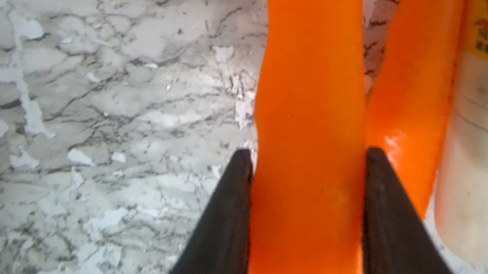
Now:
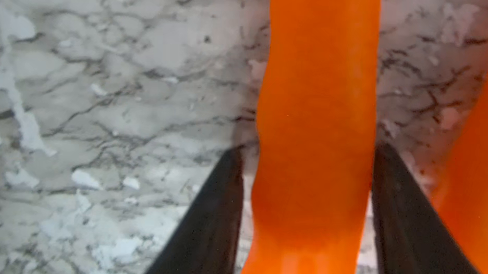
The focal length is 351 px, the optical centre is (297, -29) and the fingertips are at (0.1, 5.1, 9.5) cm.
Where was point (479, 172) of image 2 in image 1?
[384, 117]
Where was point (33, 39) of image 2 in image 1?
[41, 38]
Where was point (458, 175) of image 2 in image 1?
[372, 124]
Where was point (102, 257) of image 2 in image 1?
[92, 229]
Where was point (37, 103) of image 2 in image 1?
[41, 92]
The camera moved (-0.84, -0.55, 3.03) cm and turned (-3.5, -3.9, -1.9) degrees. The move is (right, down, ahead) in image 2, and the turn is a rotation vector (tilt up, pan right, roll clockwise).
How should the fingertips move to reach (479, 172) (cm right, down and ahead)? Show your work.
In image 1: (384, 117)
Lens distortion: small
With the camera's turn undone = (384, 117) rotated by (3.5, 3.9, 1.9) degrees = (403, 98)
Shift in x = 403 − 479 = -76 px
Pixels from centre = 403 − 297 = 106 px
Depth = (focal length × move right − pixels from centre × move ahead) / shift = (351 × (-0.84) − 106 × 3.03) / (-76) = (-294.84 − 321.18) / (-76) = -616.02 / (-76) = 8.1 cm
Right of the camera ≈ 4.2 cm
Down from the camera ≈ 4.3 cm
From the fingertips = (right, down, depth) − fingertips = (4.2, 4.3, 8.1) − (0.1, 5.1, 9.5) = (4.1, -0.8, -1.4) cm
Between the fingers? maybe
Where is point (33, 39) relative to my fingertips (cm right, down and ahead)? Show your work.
In image 1: (41, 38)
Lens distortion: small
With the camera's turn undone = (41, 38) rotated by (3.5, 3.9, 1.9) degrees = (76, 6)
Shift in x = 76 − 33 = 43 px
Pixels from centre = 76 − 297 = -221 px
Depth = (focal length × move right − pixels from centre × move ahead) / shift = (351 × (-0.84) − (-221) × 3.03) / 43 = (-294.84 − (-669.63)) / 43 = 374.79 / 43 = 8.7 cm
Right of the camera = (x − centre x) × depth / focal length = (33 − 297) × 8.7 / 351 = -6.5 cm
Down from the camera = (y − centre y) × depth / focal length = (39 − (-29)) × 8.7 / 351 = 1.7 cm
From the fingertips = (right, down, depth) − fingertips = (-6.5, 1.7, 8.7) − (0.1, 5.1, 9.5) = (-6.6, -3.4, -0.8) cm
Between the fingers? no
